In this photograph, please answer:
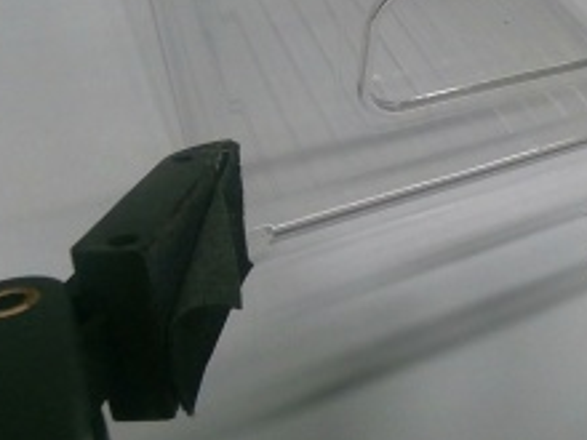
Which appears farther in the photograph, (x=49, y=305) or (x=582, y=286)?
(x=582, y=286)

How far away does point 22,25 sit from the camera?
196mm

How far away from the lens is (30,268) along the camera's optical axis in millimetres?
147

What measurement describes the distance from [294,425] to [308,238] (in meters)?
0.05

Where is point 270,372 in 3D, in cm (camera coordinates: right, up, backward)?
(-0.5, -3.4, -13.1)

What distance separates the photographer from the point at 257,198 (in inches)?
6.20

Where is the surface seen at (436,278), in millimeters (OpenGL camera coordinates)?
(36, -15, -144)

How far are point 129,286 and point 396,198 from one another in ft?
0.31

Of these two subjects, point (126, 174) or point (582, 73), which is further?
point (582, 73)

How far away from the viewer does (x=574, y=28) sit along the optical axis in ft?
0.66

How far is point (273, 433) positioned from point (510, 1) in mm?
177

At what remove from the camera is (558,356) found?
13.1 centimetres

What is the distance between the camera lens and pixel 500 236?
0.494 ft

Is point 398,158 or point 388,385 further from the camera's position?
point 398,158

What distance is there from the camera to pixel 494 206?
0.16 m

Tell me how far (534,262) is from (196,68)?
0.322 feet

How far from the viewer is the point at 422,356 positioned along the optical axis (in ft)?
0.43
